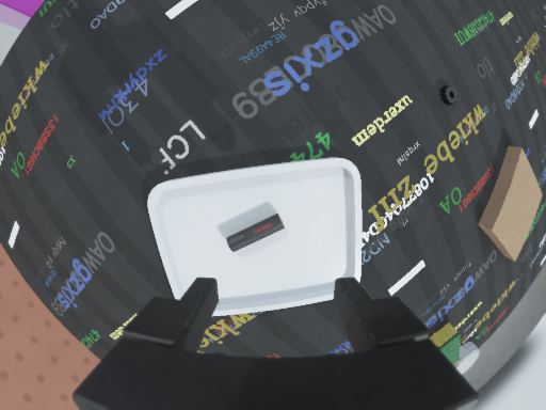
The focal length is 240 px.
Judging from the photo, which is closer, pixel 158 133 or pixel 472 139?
pixel 158 133

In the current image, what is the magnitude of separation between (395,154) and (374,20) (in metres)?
0.14

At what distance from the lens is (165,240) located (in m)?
0.20

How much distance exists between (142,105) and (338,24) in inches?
7.70

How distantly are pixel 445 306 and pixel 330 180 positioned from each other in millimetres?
279

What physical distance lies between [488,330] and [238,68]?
2.169 ft

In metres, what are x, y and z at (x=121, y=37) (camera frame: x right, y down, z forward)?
(-0.147, -0.162, 0.156)

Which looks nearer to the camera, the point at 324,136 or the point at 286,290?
the point at 324,136

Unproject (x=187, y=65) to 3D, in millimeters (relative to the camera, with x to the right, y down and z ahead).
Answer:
(-75, -121, 172)

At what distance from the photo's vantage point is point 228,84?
0.591ft

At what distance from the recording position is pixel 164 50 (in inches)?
6.54

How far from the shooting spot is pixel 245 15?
0.16 meters

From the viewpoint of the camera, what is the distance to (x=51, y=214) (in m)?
0.19

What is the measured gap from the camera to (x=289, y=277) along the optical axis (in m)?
0.22

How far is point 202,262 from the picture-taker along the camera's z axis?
21.3 cm

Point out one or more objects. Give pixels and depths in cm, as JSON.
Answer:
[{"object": "box", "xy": [512, 204], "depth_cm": 20.8}, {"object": "sponge", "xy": [448, 342], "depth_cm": 24.9}, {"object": "battery", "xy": [255, 233], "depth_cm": 19.5}, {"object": "tray", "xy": [275, 258], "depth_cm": 21.8}, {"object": "can", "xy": [466, 356], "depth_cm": 27.6}, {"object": "gear", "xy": [448, 95], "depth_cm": 18.5}]

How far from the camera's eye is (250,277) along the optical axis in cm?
22.0
